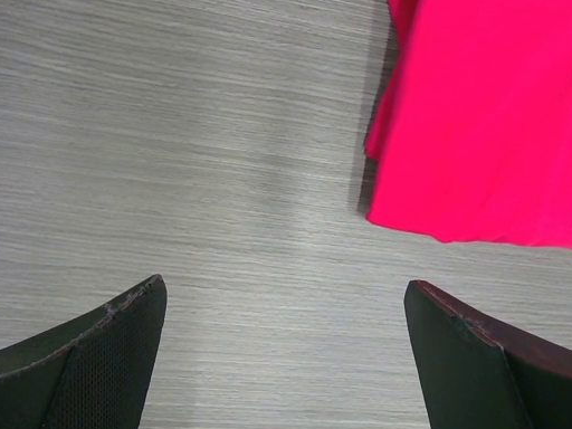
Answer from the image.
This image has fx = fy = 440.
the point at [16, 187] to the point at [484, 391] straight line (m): 0.31
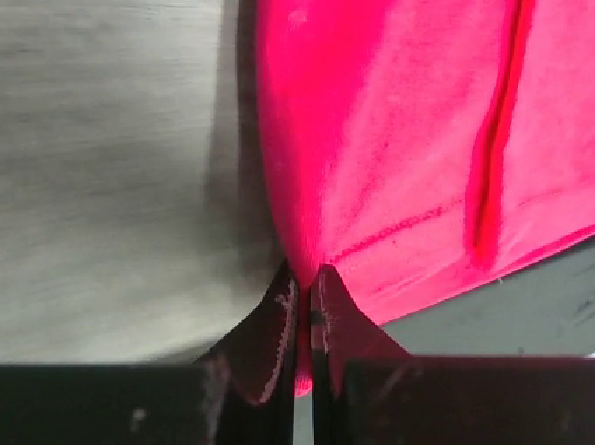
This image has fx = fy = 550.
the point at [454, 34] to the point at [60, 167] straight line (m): 0.10
